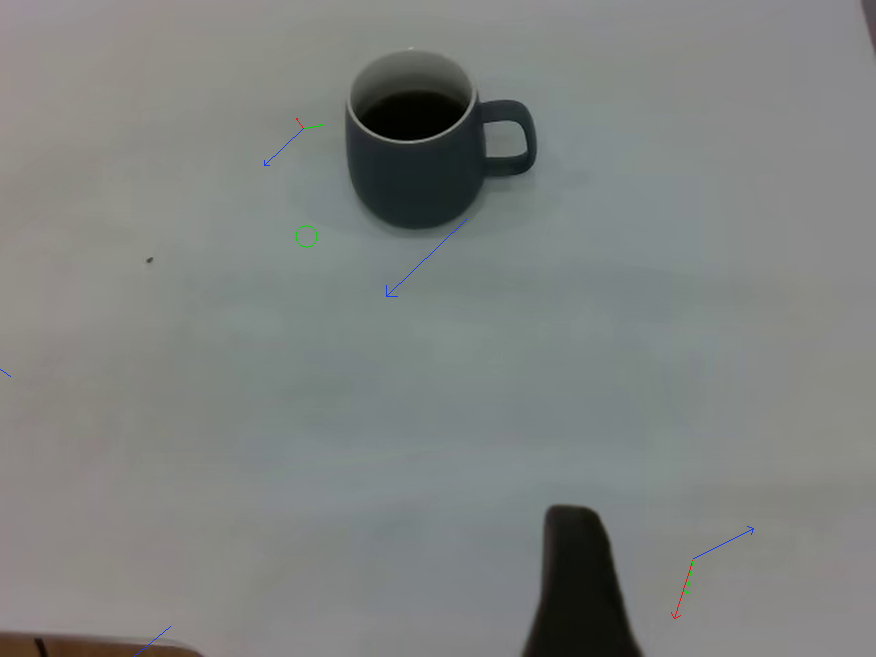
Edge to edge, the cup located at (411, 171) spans 0.101 m.
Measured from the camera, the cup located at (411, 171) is 0.522 m away.
